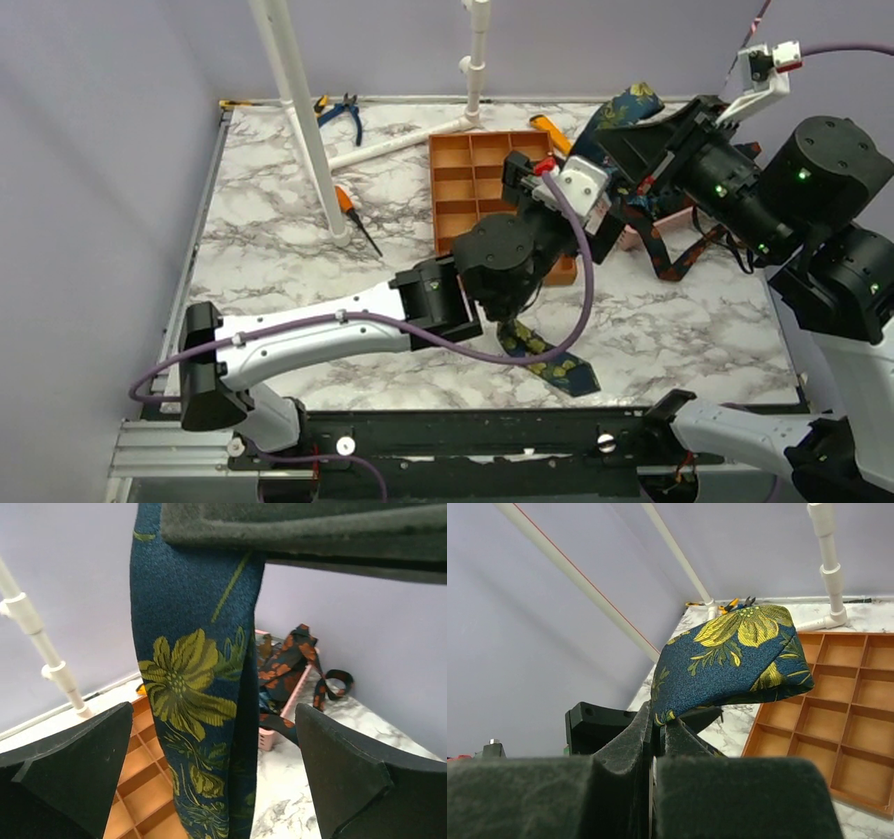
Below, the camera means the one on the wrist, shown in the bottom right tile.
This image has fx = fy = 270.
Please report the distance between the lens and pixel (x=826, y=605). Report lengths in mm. 731 mm
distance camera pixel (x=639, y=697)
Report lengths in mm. 950 mm
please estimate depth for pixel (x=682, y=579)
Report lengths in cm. 100.5 cm
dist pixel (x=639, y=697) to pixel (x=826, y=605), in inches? 24.9 in
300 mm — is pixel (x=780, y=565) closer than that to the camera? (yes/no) no
